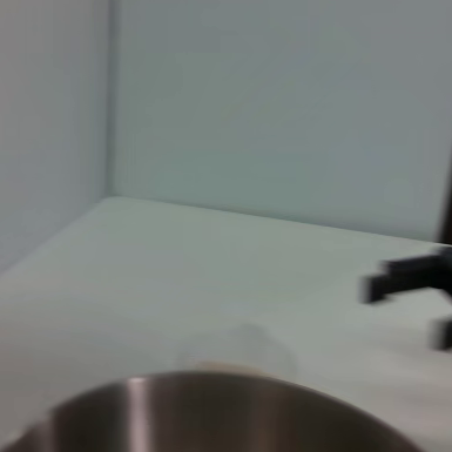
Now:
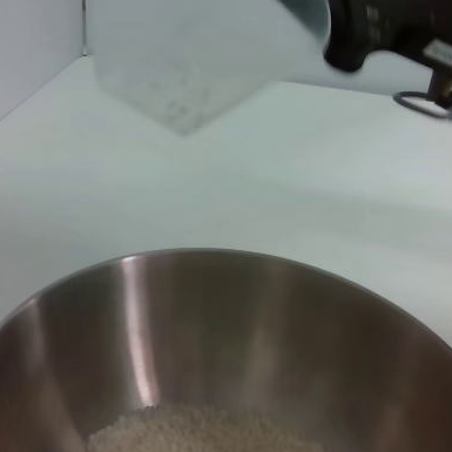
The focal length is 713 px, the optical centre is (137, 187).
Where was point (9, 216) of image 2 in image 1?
[32, 348]
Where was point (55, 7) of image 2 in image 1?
[84, 154]
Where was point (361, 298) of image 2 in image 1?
[371, 426]
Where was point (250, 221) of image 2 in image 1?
[267, 355]
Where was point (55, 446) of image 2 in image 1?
out of view
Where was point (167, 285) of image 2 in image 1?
[181, 411]
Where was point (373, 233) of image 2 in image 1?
[391, 369]
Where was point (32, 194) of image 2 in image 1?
[55, 326]
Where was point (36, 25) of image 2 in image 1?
[66, 169]
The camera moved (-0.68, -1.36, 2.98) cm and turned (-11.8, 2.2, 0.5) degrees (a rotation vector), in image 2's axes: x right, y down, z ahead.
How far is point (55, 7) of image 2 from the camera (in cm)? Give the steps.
Same point in image 1: (84, 154)
Lens distortion: small
Corrected for the turn = (84, 154) rotated by (11.8, -2.2, -0.5) degrees = (53, 3)
Shift in y = 3 - 7 = -4 px, too small to triangulate
Depth by eye: about 77.6 cm
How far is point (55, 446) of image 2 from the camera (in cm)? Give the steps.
Same point in image 1: out of view, so can't triangulate
Depth by eye: about 35.9 cm
